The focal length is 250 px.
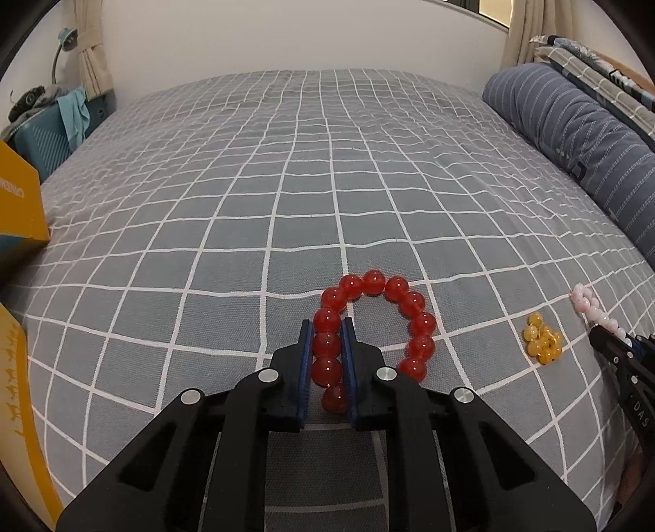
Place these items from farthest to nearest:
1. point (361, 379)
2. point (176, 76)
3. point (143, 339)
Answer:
point (176, 76) → point (143, 339) → point (361, 379)

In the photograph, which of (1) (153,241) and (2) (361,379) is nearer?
(2) (361,379)

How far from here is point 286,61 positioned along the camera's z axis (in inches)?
25.82

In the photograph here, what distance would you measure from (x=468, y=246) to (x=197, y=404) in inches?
7.56

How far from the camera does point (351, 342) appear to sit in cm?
9.6

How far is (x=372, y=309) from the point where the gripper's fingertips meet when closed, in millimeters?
28

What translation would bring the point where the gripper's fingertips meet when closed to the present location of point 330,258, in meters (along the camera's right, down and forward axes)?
(0.004, -0.041, 0.028)

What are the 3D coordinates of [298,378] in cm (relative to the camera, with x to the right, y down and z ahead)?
(-0.9, 3.6, 7.7)

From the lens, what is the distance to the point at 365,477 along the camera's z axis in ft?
0.237

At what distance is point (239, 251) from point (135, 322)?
0.274ft

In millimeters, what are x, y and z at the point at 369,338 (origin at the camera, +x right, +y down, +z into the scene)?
(22, 35, 120)

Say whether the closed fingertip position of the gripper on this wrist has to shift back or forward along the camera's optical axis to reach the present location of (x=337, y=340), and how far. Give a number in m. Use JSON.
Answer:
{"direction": "back", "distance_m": 0.019}

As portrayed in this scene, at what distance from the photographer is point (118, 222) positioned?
18.8cm

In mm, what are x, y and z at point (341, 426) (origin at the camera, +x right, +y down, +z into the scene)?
(7, 65, 88)

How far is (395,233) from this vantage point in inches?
7.01

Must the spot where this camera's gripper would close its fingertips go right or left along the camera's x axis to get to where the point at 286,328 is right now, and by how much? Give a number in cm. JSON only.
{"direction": "left", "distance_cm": 1.9}

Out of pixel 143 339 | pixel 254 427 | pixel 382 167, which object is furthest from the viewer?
pixel 382 167

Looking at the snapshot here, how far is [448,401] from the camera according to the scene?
2.50 inches

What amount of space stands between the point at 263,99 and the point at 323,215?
517 millimetres

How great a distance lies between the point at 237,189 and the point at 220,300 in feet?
0.430

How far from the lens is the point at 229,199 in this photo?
0.207m

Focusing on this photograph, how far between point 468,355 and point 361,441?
0.227 feet

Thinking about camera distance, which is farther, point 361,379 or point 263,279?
point 263,279

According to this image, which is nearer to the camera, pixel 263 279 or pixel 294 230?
pixel 263 279

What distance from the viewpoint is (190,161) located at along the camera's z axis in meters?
0.285

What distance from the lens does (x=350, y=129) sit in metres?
0.361

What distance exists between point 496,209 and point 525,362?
17.3cm
